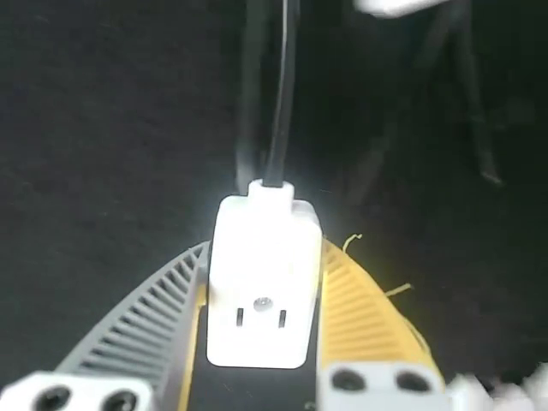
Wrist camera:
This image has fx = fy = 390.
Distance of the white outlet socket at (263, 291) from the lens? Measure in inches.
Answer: I'd say 5 in.
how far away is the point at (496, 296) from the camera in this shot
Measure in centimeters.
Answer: 19 cm.
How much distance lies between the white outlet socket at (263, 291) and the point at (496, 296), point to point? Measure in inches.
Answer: 5 in
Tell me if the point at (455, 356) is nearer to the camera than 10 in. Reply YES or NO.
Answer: YES.
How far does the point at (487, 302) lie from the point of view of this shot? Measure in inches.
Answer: 8 in or so.
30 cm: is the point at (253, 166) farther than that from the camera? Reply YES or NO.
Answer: NO.
